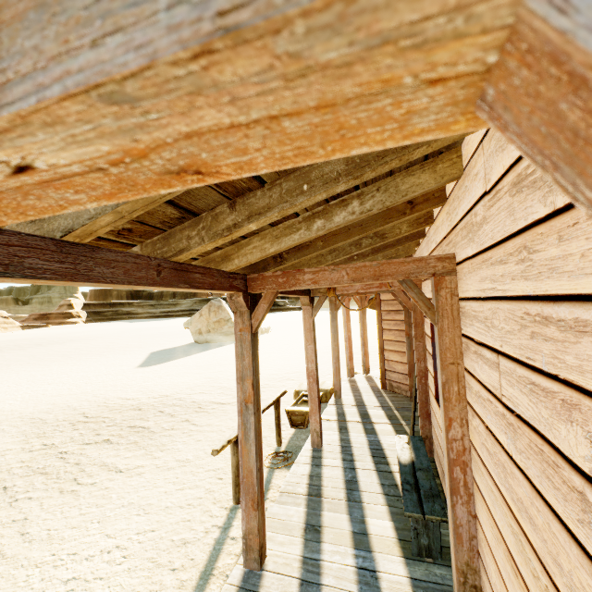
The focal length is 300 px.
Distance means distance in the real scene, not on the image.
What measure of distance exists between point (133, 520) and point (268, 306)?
12.8 ft

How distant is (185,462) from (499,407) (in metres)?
5.85

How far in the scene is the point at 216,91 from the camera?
0.70ft

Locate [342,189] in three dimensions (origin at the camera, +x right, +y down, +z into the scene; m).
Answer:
(0.25, -0.58, 1.60)

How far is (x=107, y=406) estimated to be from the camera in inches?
373

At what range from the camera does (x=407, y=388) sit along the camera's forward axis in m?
7.45

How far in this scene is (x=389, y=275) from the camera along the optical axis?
8.05 ft

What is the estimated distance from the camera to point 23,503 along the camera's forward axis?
471 cm

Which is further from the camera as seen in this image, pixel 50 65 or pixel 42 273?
pixel 42 273

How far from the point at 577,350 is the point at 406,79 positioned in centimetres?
106

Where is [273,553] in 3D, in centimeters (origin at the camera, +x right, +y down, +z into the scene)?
(-23, 258, 296)

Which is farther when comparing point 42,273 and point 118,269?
point 118,269

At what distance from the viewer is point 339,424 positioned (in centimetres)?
601

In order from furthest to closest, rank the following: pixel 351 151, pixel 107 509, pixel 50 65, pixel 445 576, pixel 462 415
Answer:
pixel 107 509 → pixel 445 576 → pixel 462 415 → pixel 351 151 → pixel 50 65

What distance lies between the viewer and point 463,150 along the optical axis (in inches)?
74.9

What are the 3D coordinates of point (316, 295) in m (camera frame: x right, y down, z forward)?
(0.36, -0.01, 5.14)

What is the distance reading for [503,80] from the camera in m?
0.21

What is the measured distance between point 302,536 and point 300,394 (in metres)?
4.80

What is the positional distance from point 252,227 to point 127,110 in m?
1.52

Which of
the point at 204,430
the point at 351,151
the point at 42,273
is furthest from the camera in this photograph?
the point at 204,430

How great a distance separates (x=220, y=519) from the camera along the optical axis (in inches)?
161

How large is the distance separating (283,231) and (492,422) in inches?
72.3

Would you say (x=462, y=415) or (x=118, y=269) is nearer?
(x=118, y=269)
